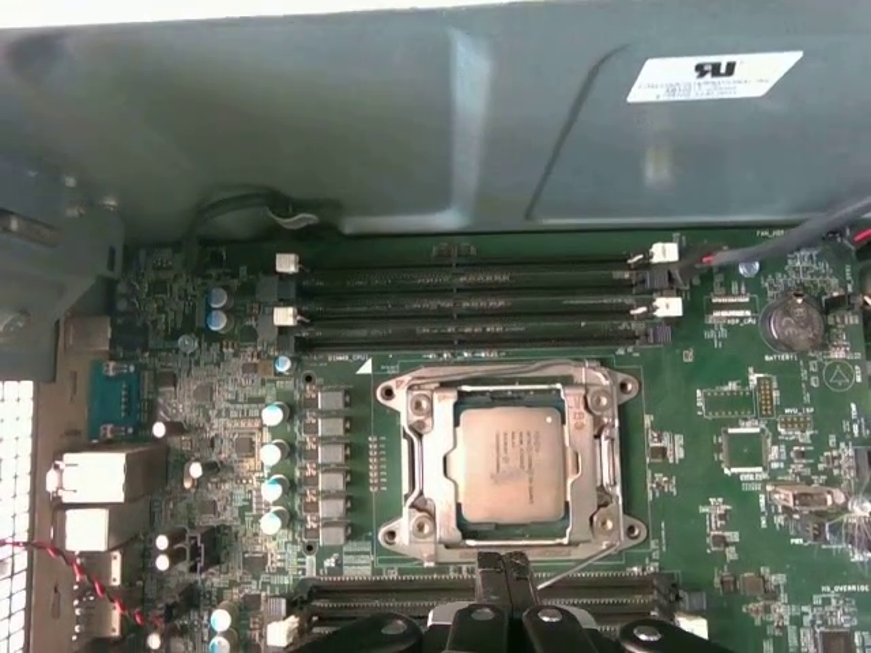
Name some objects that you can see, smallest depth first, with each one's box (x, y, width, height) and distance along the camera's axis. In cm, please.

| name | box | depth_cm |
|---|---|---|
| black cable | [702, 196, 169, 71] | 15.5 |
| silver cylindrical capacitor | [210, 601, 28, 32] | 20.3 |
| silver cylindrical capacitor | [188, 460, 32, 20] | 20.4 |
| metal CPU socket | [448, 407, 118, 118] | 20.4 |
| silver cylindrical capacitor | [154, 546, 34, 25] | 20.5 |
| silver cylindrical capacitor | [154, 526, 34, 25] | 20.5 |
| silver cylindrical capacitor | [151, 420, 37, 19] | 20.5 |
| silver cylindrical capacitor | [260, 507, 30, 29] | 20.5 |
| silver cylindrical capacitor | [261, 475, 29, 28] | 20.6 |
| silver cylindrical capacitor | [260, 439, 30, 28] | 20.7 |
| silver cylindrical capacitor | [261, 401, 29, 26] | 20.9 |
| silver cylindrical capacitor | [274, 355, 19, 19] | 21.0 |
| silver cylindrical capacitor | [206, 310, 27, 23] | 21.3 |
| silver cylindrical capacitor | [207, 287, 26, 22] | 21.3 |
| green motherboard | [88, 229, 783, 424] | 21.5 |
| black RAM slot | [298, 265, 348, 32] | 21.6 |
| black RAM slot | [297, 291, 355, 31] | 21.6 |

